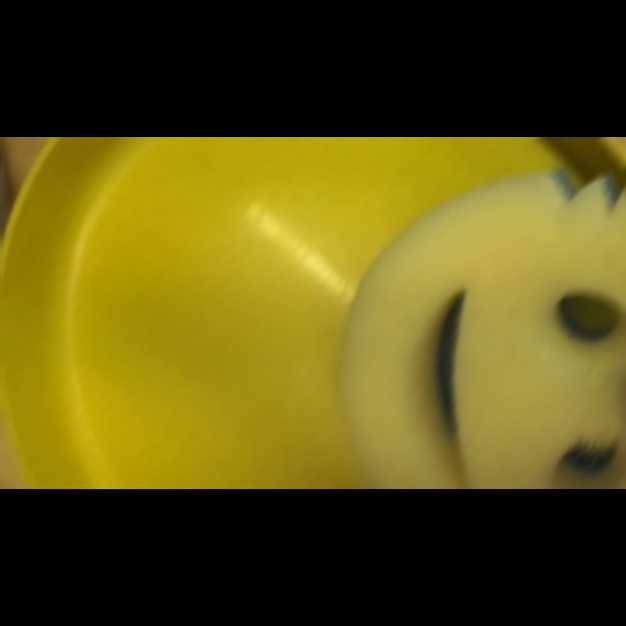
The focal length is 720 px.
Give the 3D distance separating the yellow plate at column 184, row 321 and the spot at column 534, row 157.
They're about 142 millimeters apart.
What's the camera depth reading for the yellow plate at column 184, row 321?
Somewhere near 282 millimeters.
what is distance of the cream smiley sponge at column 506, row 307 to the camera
159 millimeters.
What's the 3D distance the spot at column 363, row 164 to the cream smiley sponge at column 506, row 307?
About 103 millimeters.
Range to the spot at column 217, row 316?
Looks like 276 millimeters.
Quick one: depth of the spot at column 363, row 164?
Maybe 246 millimeters.
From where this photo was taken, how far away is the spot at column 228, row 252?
About 269 millimeters from the camera.
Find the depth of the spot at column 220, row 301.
275 millimeters.
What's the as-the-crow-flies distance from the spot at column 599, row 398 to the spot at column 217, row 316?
Just about 159 millimeters.
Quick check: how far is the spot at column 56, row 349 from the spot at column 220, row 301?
~71 millimeters
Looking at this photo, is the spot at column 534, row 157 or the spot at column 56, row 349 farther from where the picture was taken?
It would be the spot at column 56, row 349.
